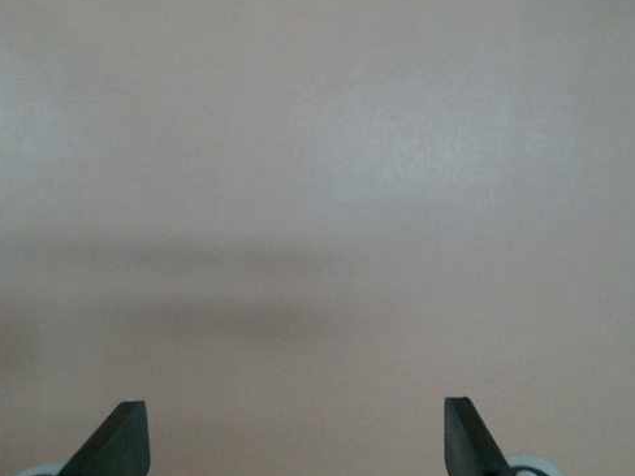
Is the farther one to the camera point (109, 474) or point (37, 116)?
point (37, 116)

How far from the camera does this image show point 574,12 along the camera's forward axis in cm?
58.2

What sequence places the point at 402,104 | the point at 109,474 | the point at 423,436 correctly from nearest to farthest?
1. the point at 109,474
2. the point at 402,104
3. the point at 423,436

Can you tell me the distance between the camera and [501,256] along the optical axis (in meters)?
0.614

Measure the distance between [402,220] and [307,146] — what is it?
147 millimetres

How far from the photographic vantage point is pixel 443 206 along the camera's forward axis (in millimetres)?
611

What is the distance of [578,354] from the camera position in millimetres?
622

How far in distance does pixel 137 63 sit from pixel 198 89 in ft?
0.266

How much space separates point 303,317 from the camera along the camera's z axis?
0.631 meters

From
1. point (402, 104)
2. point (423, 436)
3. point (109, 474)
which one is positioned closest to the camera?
point (109, 474)

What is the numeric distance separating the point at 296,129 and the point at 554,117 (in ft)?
1.030

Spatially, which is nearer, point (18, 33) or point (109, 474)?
point (109, 474)

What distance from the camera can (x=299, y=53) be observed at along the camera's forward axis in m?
0.600

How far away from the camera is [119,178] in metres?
0.623

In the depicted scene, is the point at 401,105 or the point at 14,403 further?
the point at 14,403

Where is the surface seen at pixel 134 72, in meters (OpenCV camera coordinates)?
(-0.222, -0.202, 0.609)

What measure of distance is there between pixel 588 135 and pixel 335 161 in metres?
0.310

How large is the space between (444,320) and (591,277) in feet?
0.621

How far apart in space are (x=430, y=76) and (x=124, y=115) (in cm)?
37.5

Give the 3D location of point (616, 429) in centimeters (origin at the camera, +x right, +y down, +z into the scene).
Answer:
(37.8, 24.3, 63.0)

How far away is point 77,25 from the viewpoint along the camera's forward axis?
23.88 inches

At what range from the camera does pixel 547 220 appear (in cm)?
60.8

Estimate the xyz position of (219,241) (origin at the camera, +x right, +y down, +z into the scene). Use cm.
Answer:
(-12.1, 0.4, 62.5)
